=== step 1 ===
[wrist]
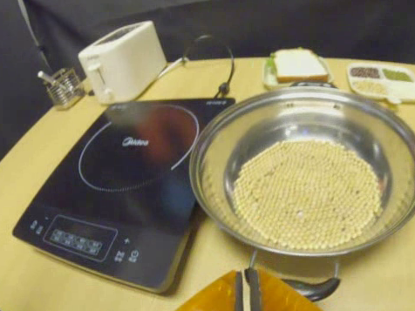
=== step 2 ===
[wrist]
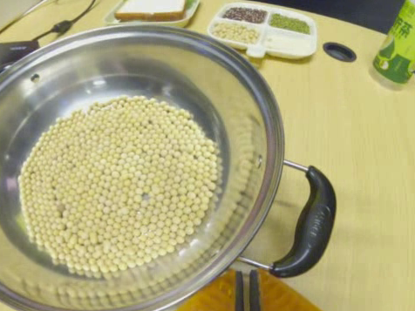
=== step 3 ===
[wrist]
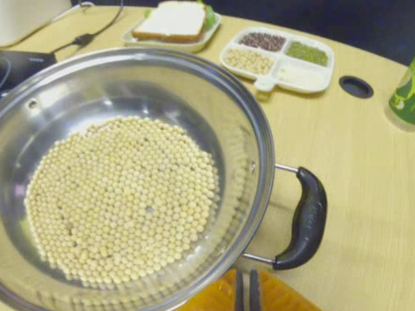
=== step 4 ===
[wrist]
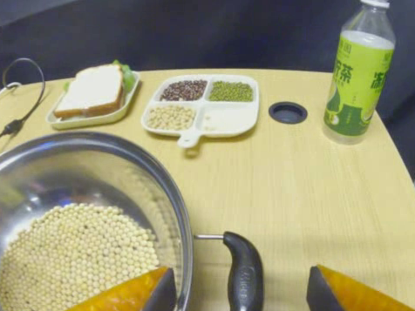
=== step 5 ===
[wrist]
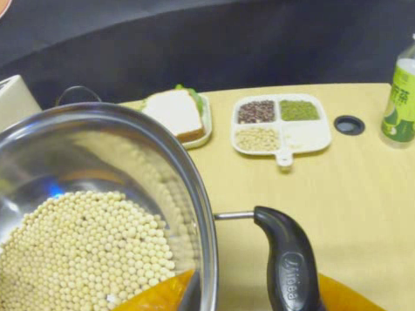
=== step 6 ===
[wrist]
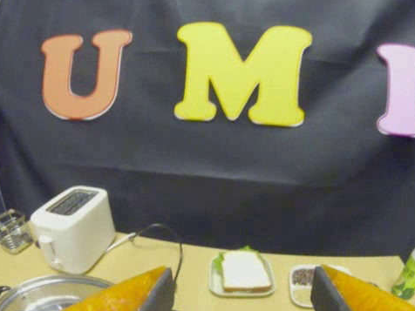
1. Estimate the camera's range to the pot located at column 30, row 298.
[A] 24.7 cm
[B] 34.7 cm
B
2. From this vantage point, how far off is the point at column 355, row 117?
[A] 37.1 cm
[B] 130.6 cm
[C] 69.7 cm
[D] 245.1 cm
C
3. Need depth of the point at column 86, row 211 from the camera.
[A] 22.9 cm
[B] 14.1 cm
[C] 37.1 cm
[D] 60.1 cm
D
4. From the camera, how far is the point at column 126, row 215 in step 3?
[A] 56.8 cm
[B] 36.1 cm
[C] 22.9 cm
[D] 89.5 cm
C
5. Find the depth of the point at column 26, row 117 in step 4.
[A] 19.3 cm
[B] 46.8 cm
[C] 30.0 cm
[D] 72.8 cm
B
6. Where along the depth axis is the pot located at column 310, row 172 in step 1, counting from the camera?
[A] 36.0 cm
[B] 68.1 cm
A
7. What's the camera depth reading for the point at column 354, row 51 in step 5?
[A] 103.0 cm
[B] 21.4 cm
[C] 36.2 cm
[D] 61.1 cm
D
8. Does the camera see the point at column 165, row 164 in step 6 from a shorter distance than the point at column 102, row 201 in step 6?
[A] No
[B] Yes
A
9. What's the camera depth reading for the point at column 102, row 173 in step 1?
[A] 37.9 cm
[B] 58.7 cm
A
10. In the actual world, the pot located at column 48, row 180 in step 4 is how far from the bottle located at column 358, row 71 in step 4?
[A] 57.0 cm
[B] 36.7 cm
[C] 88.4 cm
B
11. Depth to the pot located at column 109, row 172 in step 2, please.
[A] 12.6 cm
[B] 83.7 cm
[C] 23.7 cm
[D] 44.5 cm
C
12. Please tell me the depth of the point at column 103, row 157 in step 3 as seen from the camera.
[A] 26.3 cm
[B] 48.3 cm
A
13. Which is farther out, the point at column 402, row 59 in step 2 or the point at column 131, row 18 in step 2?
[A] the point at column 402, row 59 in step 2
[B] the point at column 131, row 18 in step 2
B
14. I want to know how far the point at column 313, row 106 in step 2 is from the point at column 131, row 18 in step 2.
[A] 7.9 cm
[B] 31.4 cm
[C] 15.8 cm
B
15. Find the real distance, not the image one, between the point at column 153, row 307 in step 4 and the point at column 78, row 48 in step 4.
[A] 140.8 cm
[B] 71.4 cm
B
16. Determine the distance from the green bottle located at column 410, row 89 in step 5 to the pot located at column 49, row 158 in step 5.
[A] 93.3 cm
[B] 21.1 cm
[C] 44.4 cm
C
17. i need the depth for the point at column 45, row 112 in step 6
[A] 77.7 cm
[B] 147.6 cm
A
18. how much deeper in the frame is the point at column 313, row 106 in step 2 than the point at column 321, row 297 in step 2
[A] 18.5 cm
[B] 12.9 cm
B
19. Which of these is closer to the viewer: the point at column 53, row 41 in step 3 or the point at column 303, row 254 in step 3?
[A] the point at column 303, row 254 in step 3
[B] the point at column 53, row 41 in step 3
A
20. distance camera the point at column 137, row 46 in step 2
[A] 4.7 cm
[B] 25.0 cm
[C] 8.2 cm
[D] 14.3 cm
B
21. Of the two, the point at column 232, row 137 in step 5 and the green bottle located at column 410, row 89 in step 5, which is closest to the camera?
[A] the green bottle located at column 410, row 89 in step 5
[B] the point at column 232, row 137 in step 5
A
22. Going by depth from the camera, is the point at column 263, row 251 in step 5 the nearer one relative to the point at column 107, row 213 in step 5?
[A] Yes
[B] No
B
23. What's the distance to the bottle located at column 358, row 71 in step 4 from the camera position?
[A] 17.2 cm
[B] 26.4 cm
B
